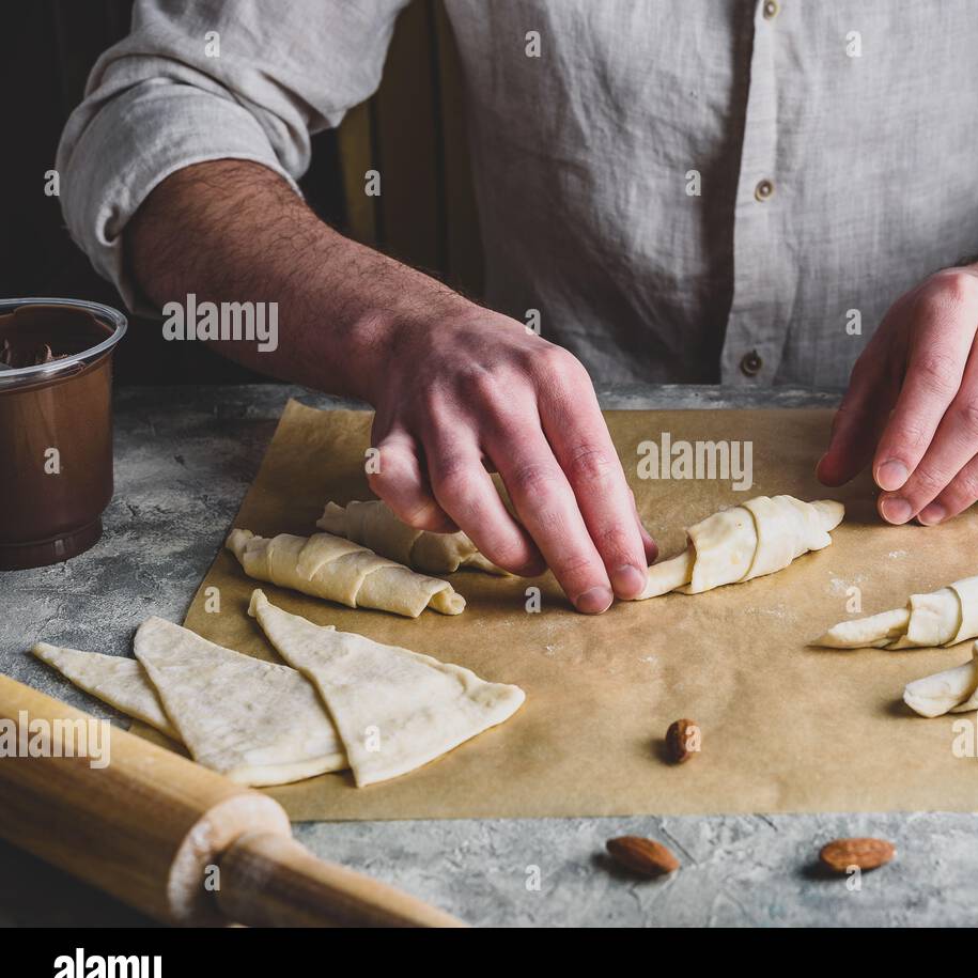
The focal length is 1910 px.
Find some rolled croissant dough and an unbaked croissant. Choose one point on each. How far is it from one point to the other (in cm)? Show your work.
Rolled croissant dough: pixel (385, 695), depth ≈ 65.0 cm
Unbaked croissant: pixel (341, 574), depth ≈ 71.4 cm
Difference in the image plane ≈ 4.7 cm
Depth difference = 71.4 − 65.0 = 6.4 cm
Total distance = √(difference in the image plane² + depth difference²) = √(4.7² + 6.4²) = 7.9 cm
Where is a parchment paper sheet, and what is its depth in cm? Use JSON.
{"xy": [745, 643], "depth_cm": 69.4}
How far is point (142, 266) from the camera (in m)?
0.860
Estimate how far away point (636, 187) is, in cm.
93.4
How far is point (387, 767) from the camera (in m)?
0.622
